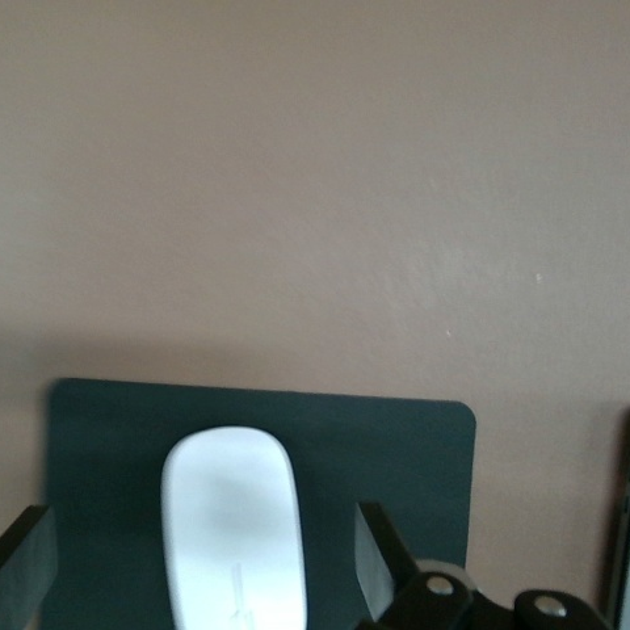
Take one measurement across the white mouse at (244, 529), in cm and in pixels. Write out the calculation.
True size: about 6.0 cm
Endpoints: (164, 535), (300, 525)
Size in pixels = sqrt((300 - 164)^2 + (535 - 525)^2) = 136 px
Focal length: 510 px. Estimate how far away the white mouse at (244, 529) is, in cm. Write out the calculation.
Distance = focal length * true size / size in pixels = 510 * 6.0 / 136 = 22.5 cm
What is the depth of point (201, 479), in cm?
22.0
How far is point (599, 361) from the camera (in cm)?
22.9
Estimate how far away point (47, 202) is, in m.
0.231
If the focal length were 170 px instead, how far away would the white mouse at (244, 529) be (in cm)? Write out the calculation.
Distance = focal length * true size / size in pixels = 170 * 6.0 / 136 = 7.5 cm
